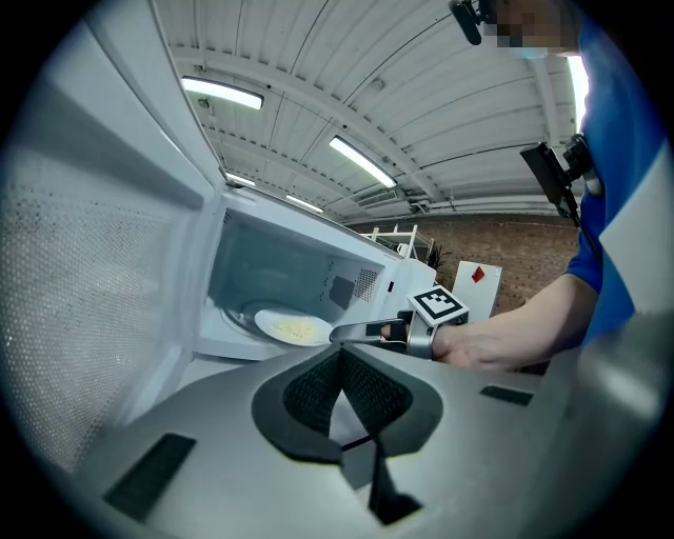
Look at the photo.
1. Could you estimate how far the spot at pixel (298, 138) is from the camera? A rough figure will do.
~2.2 m
2. From where the camera is, is the spot at pixel (293, 292) the more distant one compared to the spot at pixel (374, 151)? (Y/N)
N
3. Please report the distance between the lens and the spot at pixel (316, 282). A rough figure will do.
~0.5 m
4. the depth at the spot at pixel (244, 166)? A rough figure will do.
~3.3 m
5. distance camera the spot at pixel (408, 221)
A rough figure will do.
~3.2 m
6. how far is it the spot at pixel (244, 166) to the spot at pixel (293, 292)
A rough figure will do.
~4.5 m
